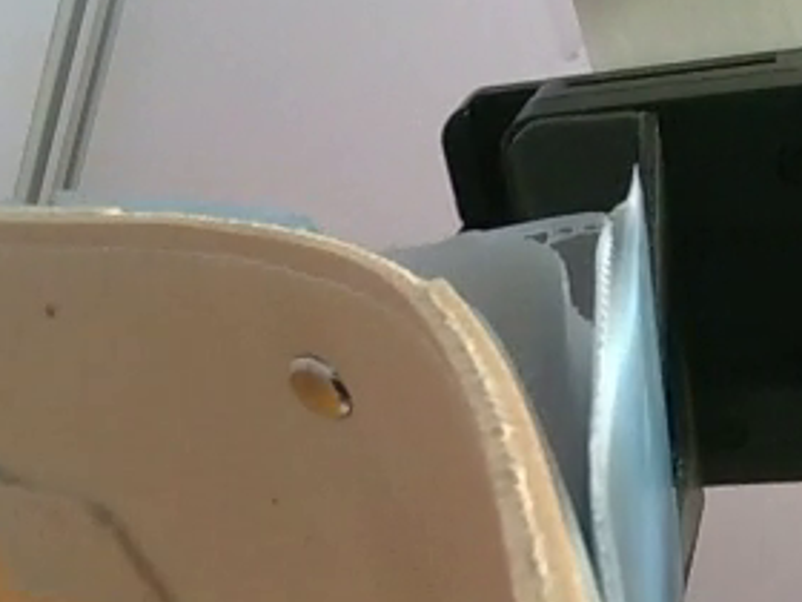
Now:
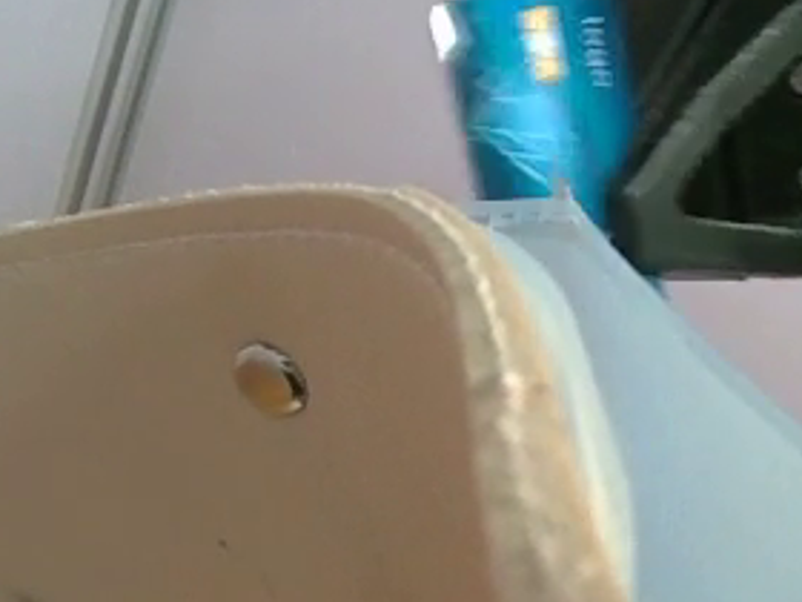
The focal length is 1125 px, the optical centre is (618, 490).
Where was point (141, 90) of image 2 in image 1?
[82, 133]
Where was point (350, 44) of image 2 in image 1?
[288, 82]
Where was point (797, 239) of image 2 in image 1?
moved
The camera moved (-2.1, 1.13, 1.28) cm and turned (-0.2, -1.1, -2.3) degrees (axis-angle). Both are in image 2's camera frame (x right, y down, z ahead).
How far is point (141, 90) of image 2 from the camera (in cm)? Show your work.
Match in image 1: (82, 133)
Lens distortion: small
Corrected for the turn = (82, 133) rotated by (0.2, 1.1, 2.3) degrees = (122, 111)
Shift in y = 111 - 90 = 21 px
Pixels from centre = 111 - 490 = -379 px
Depth = (focal length × move down - pixels from centre × move ahead) / shift = (1125 × 1.13 - (-379) × 1.28) / 21 = (1271.25 - (-485.12)) / 21 = 1756.37 / 21 = 83.6 cm
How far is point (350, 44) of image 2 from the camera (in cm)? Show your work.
Match in image 1: (288, 82)
Lens distortion: small
Corrected for the turn = (288, 82) rotated by (0.2, 1.1, 2.3) degrees = (328, 67)
Shift in y = 67 - 44 = 23 px
Pixels from centre = 67 - 490 = -423 px
Depth = (focal length × move down - pixels from centre × move ahead) / shift = (1125 × 1.13 - (-423) × 1.28) / 23 = (1271.25 - (-541.44)) / 23 = 1812.69 / 23 = 78.8 cm
